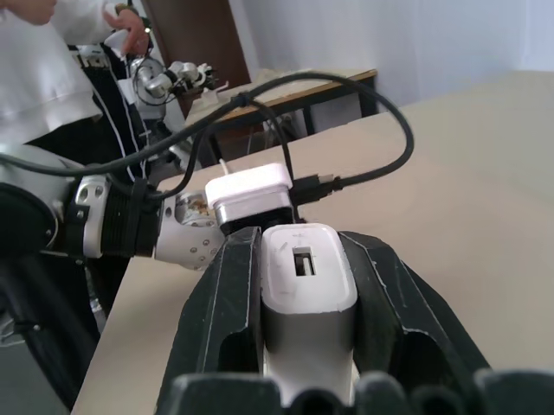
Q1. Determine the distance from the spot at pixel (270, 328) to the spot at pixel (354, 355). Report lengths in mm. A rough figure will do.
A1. The distance of the spot at pixel (270, 328) from the spot at pixel (354, 355) is about 21 millimeters.

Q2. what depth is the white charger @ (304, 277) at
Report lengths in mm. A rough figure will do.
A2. From the lens, the white charger @ (304, 277) is about 80 millimeters away.

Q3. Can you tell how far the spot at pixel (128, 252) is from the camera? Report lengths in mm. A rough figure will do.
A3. From where the picture was taken, the spot at pixel (128, 252) is about 269 millimeters away.

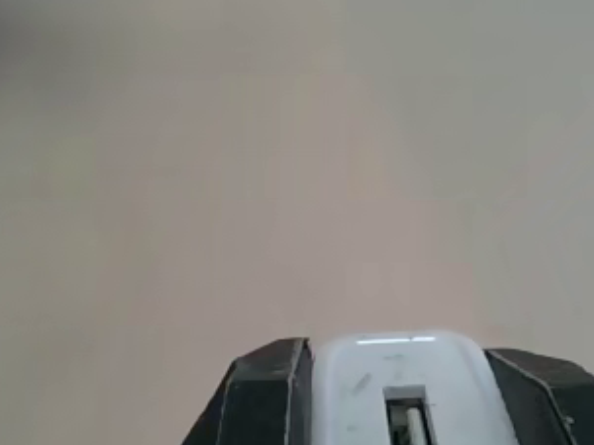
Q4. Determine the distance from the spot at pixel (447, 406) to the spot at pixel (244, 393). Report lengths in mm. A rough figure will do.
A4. The distance of the spot at pixel (447, 406) from the spot at pixel (244, 393) is about 23 millimeters.

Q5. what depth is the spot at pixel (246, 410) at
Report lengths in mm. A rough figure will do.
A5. From the lens, the spot at pixel (246, 410) is about 74 millimeters away.

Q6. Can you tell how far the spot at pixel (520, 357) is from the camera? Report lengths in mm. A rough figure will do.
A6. From where the picture was taken, the spot at pixel (520, 357) is about 89 millimeters away.

